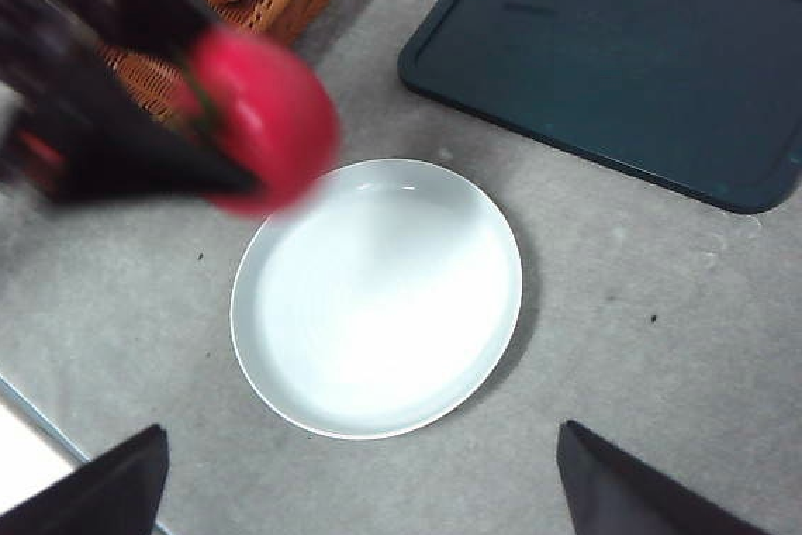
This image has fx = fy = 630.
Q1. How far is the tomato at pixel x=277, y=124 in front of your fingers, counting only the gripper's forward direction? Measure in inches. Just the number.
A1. 5.5

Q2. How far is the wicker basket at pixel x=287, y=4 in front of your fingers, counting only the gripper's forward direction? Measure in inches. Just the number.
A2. 16.2

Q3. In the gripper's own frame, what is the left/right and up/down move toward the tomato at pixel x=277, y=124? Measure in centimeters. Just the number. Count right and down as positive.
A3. (-3.2, -4.4)

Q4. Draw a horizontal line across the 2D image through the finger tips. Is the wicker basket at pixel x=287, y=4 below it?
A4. nope

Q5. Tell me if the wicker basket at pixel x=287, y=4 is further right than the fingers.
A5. nope

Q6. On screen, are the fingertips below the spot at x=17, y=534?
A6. nope

